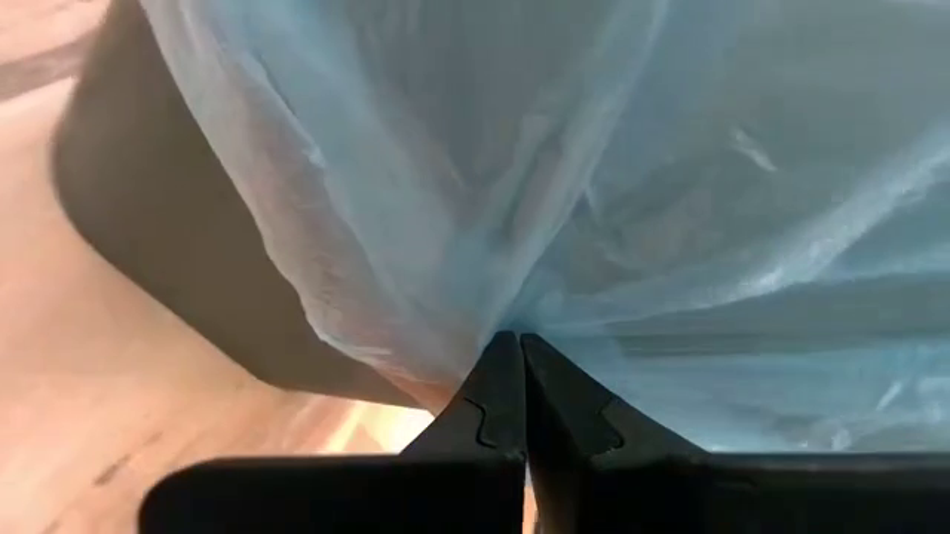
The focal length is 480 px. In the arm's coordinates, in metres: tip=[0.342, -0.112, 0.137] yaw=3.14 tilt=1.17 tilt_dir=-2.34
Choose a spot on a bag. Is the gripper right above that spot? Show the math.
Bag: at (736, 287)
Where the gripper would land: (183, 396)
Gap right in the image ≈ 0.020 m
Gap up in the image ≈ 0.014 m
Image right, in the arm's axes = (cos(yaw), sin(yaw)) = (cos(3.14), sin(3.14)) = (-1.000, 0.002)
Image up, in the arm's axes = (-sin(yaw), cos(yaw)) = (-0.002, -1.000)
Move = gap right * image right + gap up * image up = 0.020 * (-1.000, 0.002) + 0.014 * (-0.002, -1.000) = (-0.020, -0.014) m
Target = tip + move = (0.342, -0.112) + (-0.020, -0.014) = (0.322, -0.126) m
Length of the move = sqrt((-0.020)^2 + (-0.014)^2) = 0.024 m
Lined up (within 0.02 m)? 0.024 >= 0.02, so no
